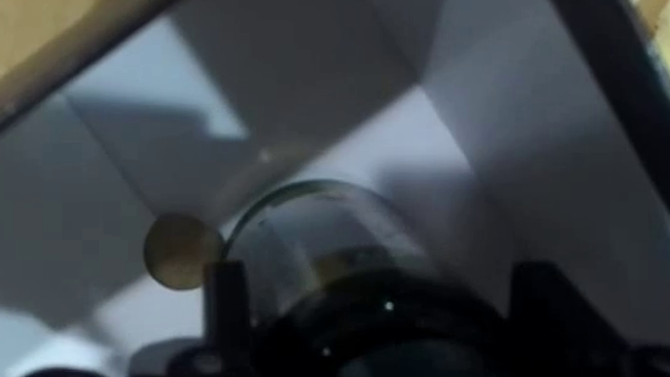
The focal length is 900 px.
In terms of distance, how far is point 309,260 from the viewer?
6.78 inches

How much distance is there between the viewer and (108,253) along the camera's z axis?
0.216 m

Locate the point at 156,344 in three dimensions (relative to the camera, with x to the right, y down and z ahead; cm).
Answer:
(-4.5, 4.0, 22.2)

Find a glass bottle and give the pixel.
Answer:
[317,237]

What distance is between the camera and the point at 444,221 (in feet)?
0.783

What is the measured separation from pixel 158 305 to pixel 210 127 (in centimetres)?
4.7

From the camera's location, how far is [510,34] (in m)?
0.160

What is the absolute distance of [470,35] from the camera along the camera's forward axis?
17.7 cm

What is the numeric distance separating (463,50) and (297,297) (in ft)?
0.209

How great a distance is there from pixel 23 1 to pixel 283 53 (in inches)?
2.45

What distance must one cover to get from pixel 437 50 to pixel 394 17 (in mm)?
18

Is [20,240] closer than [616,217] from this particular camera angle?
No

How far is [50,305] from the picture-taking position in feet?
0.703

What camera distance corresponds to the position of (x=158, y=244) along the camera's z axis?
21.9cm

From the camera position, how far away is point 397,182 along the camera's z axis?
0.233m

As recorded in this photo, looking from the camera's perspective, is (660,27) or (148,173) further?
(660,27)

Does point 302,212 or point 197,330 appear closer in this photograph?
point 302,212

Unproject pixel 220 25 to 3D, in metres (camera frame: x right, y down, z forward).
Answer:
(-0.027, -0.039, 0.212)
